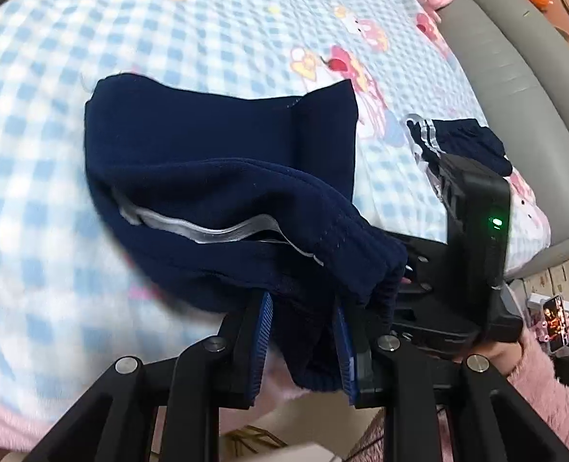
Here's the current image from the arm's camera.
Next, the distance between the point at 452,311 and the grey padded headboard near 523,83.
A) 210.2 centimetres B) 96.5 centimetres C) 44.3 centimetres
B
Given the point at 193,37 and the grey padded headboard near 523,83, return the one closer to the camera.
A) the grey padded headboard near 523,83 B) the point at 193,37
B
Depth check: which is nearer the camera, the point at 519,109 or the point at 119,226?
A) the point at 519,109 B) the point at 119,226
B
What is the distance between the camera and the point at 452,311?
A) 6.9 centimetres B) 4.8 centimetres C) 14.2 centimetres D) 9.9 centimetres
C
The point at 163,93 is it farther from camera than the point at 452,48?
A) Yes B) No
B
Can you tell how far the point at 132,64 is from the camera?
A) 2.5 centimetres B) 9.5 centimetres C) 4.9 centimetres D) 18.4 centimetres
D
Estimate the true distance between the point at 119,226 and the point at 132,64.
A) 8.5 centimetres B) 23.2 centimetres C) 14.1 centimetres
C
